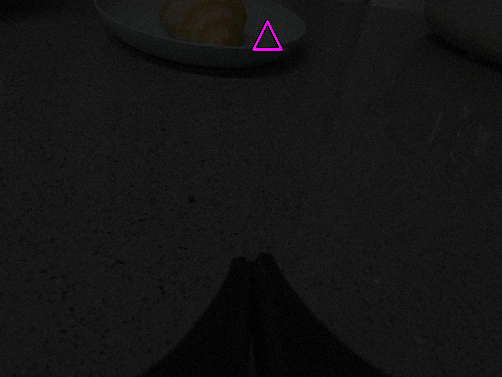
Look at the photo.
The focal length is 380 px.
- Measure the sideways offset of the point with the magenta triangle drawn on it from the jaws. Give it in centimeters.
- Right by 1.9 centimetres.
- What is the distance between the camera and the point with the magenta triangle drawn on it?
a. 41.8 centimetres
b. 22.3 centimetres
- a.
